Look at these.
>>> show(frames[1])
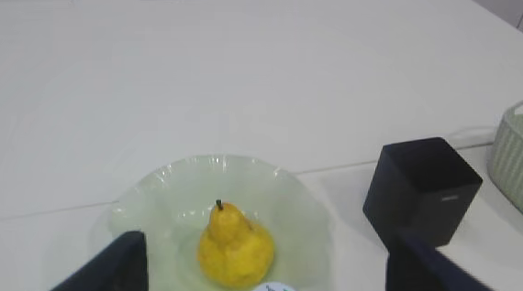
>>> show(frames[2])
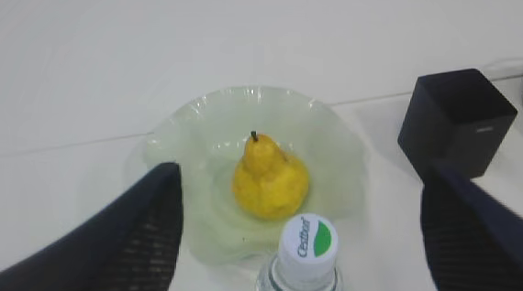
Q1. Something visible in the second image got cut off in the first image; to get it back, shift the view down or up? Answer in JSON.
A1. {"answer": "down"}

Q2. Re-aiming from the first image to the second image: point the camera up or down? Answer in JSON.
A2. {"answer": "down"}

